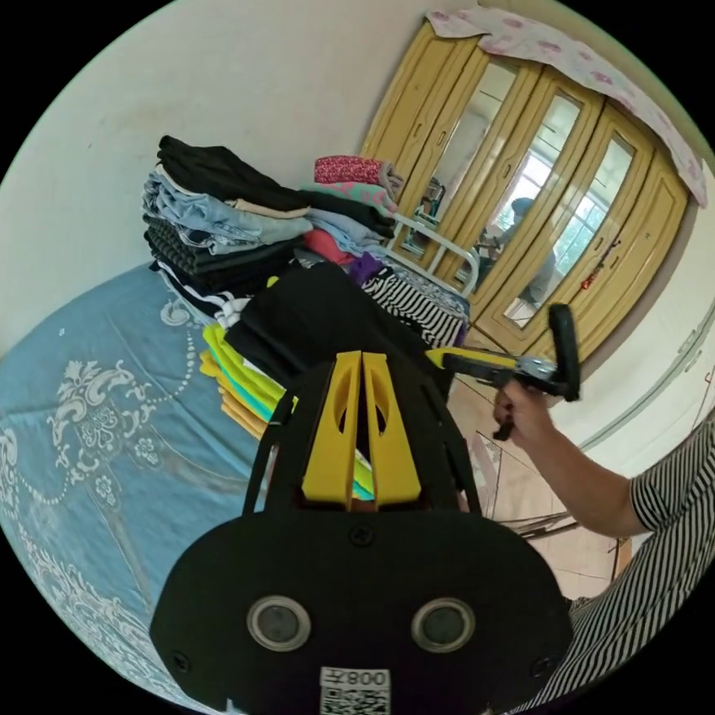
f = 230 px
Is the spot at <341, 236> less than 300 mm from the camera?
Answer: nope
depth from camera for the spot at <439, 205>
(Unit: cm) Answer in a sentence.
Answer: In camera coordinates, the spot at <439, 205> has a depth of 115.9 cm.
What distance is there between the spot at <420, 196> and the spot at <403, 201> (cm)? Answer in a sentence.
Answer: distance from the spot at <420, 196> to the spot at <403, 201> is roughly 10.8 cm
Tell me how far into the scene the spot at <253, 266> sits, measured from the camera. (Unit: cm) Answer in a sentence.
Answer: The spot at <253, 266> lies at roughly 53.7 cm from the camera.
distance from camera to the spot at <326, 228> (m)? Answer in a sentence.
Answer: In camera coordinates, the spot at <326, 228> has a depth of 0.859 m.
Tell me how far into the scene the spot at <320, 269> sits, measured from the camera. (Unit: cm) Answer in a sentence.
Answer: The camera is separated from the spot at <320, 269> by 46.9 cm.
